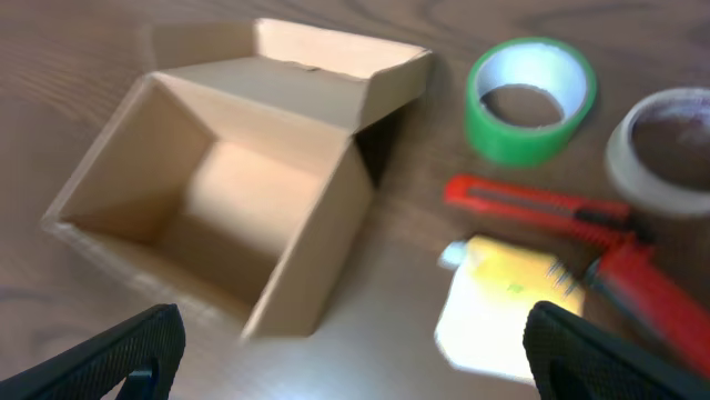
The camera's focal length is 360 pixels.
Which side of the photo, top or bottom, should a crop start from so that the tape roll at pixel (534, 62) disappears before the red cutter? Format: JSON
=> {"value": "top"}
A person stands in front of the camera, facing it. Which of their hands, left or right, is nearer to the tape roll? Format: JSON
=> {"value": "left"}
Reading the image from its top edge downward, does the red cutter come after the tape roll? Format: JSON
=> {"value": "yes"}
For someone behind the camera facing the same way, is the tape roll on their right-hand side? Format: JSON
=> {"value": "yes"}
